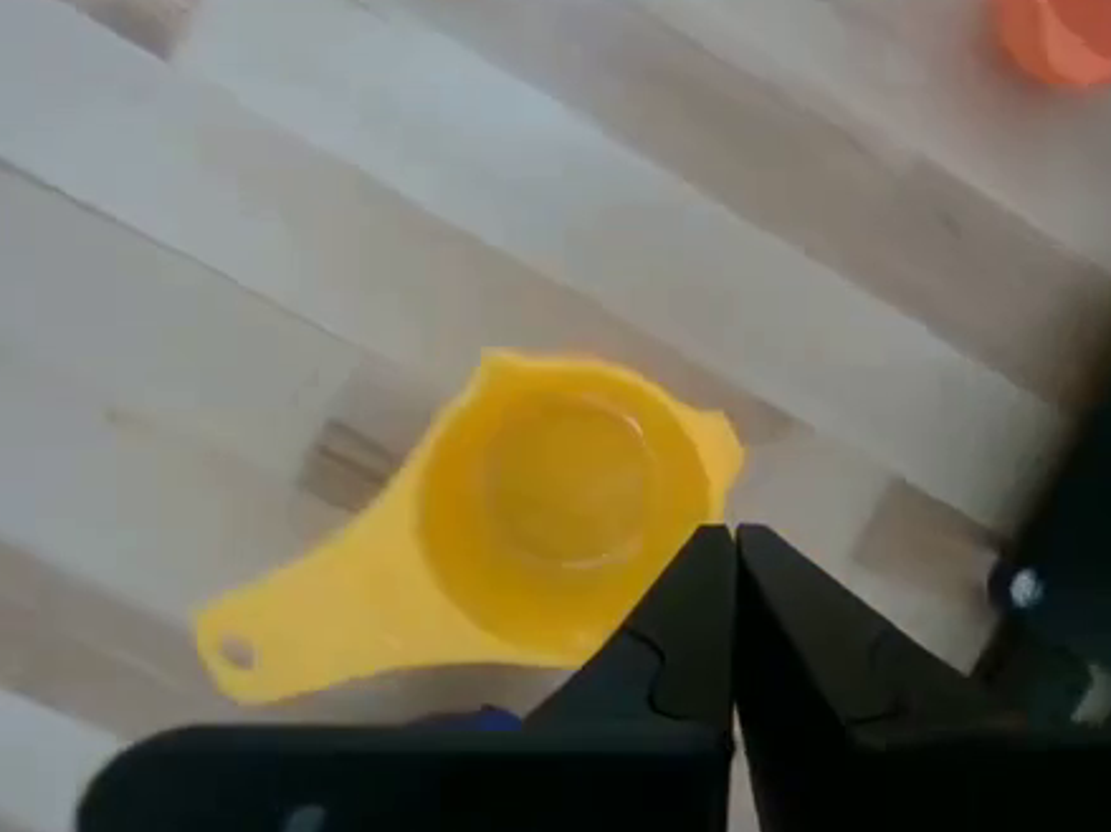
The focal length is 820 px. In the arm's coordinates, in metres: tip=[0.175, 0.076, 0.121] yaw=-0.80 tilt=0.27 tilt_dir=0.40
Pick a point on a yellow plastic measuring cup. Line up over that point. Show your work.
Yellow plastic measuring cup: at (517, 532)
Where the gripper would land: (651, 442)
Gap right in the picture ≈ -0.039 m
Gap up in the picture ≈ -0.027 m
Picture right, in the arm's axes = (cos(yaw), sin(yaw)) = (cos(-0.80), sin(-0.80)) = (0.697, -0.717)
Picture up, in the arm's axes = (-sin(yaw), cos(yaw)) = (0.717, 0.697)
Move = gap right · picture right + gap up · picture up = -0.039 · (0.697, -0.717) + (-0.027) · (0.717, 0.697) = (-0.047, 0.009) m
New position = tip + move = (0.175, 0.076) + (-0.047, 0.009) = (0.128, 0.085) m
Length of the move = √((-0.047)² + 0.009²) = 0.048 m
Lined up before the move (within 0.02 m)? 0.048 ≥ 0.02, so no
